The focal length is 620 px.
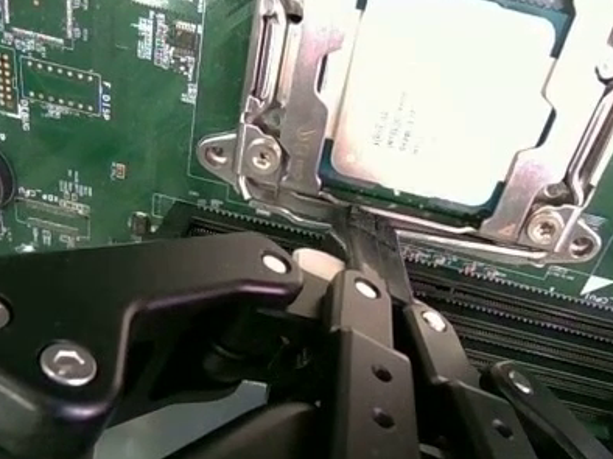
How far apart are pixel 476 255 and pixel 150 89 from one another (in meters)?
0.091

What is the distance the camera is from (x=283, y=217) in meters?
0.161

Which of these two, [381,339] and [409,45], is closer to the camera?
[381,339]

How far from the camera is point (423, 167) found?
141 mm

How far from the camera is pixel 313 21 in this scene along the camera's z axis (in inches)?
5.16

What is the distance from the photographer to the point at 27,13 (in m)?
0.147

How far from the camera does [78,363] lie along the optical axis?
0.072m

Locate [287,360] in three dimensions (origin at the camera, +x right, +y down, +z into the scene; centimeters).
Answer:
(-0.4, 2.4, 11.3)

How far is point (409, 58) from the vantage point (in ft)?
0.429

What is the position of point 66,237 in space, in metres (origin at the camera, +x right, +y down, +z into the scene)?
(-0.069, 0.002, 0.177)

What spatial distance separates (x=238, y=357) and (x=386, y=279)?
0.037m

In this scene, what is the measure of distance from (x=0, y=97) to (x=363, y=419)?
129mm

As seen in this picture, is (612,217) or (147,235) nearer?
(612,217)

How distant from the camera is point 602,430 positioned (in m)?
0.175

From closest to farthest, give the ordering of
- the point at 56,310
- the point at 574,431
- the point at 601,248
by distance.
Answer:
the point at 56,310
the point at 574,431
the point at 601,248

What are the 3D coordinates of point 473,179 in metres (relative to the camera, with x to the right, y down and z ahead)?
(0.038, -0.011, 0.142)

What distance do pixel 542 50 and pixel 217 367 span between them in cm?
9.0

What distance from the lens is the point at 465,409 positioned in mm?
93

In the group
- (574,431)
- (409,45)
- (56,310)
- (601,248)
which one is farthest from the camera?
(601,248)

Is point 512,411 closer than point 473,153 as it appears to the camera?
Yes

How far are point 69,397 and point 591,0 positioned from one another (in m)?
0.117

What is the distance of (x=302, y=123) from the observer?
0.142 meters

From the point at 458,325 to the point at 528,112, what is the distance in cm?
6.1
